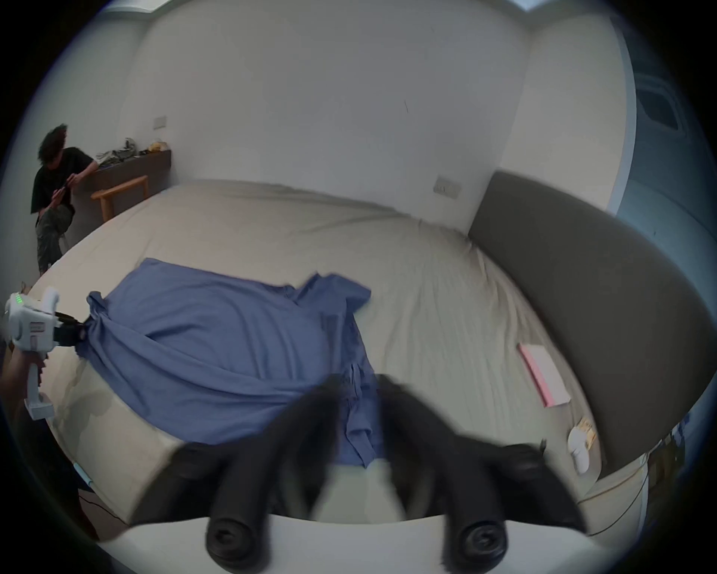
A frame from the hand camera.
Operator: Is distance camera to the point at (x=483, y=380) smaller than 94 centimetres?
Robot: Yes.
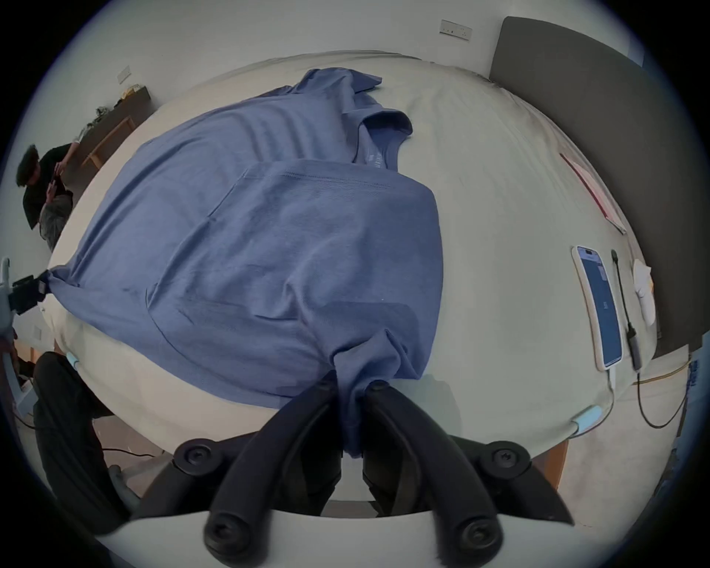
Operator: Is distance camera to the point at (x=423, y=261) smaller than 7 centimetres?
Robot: No.
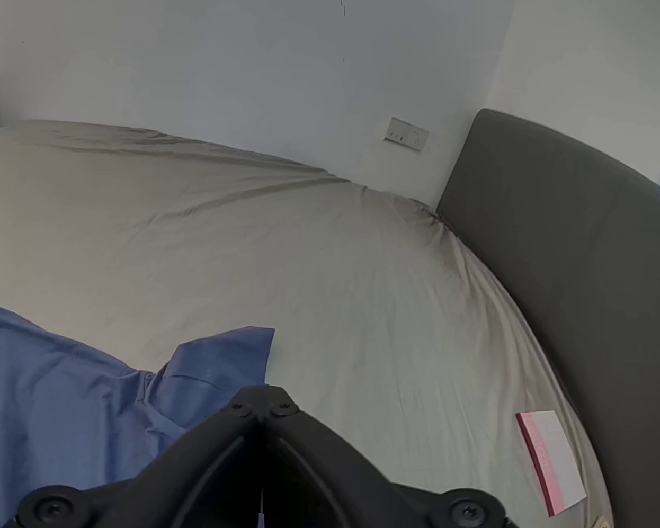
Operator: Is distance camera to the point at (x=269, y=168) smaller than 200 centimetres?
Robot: Yes.
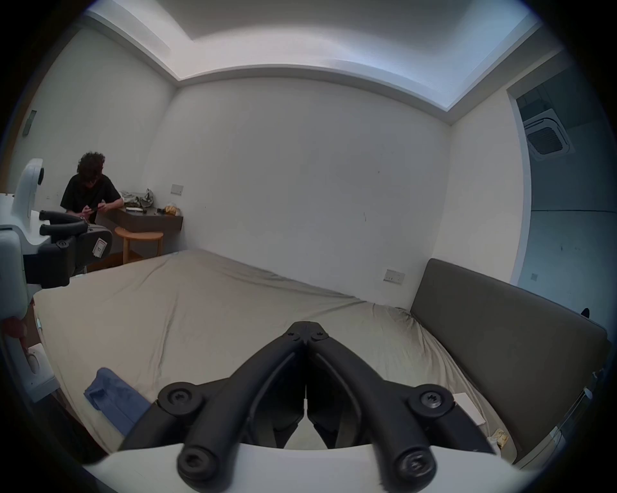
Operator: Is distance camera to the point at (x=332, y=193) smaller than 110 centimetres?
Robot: No.
